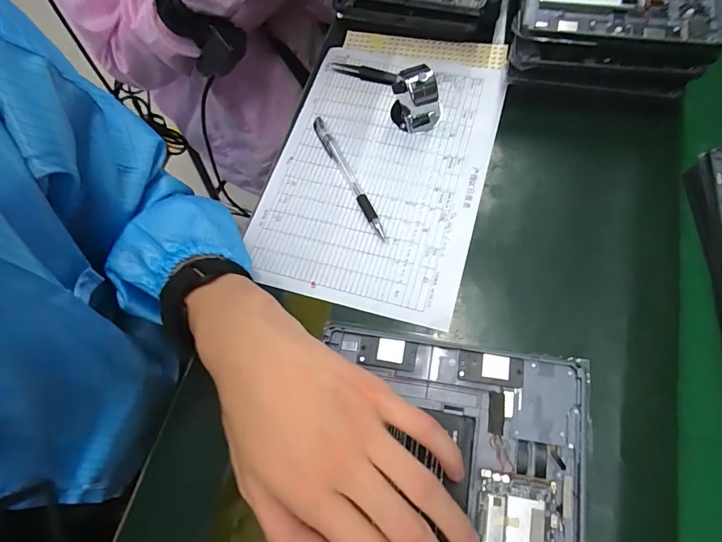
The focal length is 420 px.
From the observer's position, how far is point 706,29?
34.6 cm

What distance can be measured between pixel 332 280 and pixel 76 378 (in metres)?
0.199

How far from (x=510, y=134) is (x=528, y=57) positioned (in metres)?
0.072

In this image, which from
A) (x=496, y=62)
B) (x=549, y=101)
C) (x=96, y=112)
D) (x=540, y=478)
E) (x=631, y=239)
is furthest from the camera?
(x=496, y=62)

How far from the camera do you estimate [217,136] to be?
685mm

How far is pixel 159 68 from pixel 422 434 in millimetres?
520

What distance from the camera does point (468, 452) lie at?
25.0 centimetres

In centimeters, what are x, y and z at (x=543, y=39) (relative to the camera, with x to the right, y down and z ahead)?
(16.8, -21.2, 37.9)

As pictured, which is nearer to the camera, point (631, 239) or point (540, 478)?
point (540, 478)

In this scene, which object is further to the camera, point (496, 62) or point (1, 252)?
point (496, 62)

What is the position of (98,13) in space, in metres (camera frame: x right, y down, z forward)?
(-0.276, -0.272, 0.465)

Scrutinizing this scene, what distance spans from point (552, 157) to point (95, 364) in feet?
1.361

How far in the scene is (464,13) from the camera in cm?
43.1

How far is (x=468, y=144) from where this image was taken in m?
0.429

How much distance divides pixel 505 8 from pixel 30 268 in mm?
490

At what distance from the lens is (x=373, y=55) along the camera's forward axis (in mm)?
485

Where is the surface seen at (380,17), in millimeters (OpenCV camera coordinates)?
(24, -289, 483)

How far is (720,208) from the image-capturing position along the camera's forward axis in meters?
0.359

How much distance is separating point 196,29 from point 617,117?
445 mm

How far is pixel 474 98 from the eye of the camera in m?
0.449

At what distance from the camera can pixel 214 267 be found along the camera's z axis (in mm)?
284

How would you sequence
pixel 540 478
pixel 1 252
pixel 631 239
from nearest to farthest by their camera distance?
pixel 1 252 → pixel 540 478 → pixel 631 239
